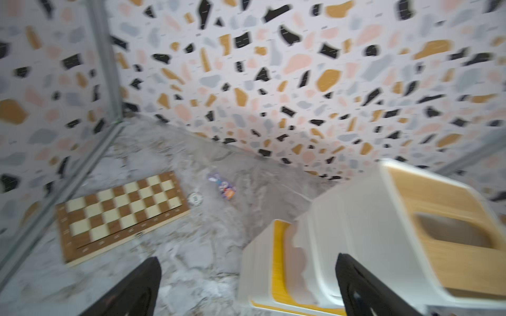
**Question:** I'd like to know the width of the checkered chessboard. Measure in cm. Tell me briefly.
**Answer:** Around 12.4 cm, I'd say.

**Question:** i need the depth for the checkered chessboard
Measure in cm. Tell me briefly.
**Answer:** 37.9 cm.

